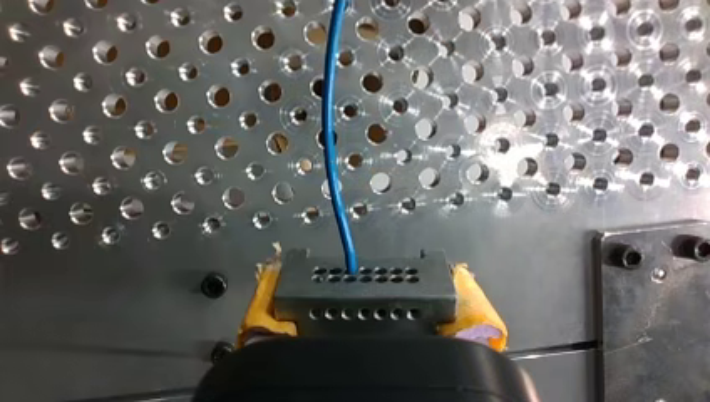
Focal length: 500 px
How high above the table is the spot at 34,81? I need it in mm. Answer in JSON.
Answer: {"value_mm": 0}
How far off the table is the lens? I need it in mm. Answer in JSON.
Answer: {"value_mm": 204}
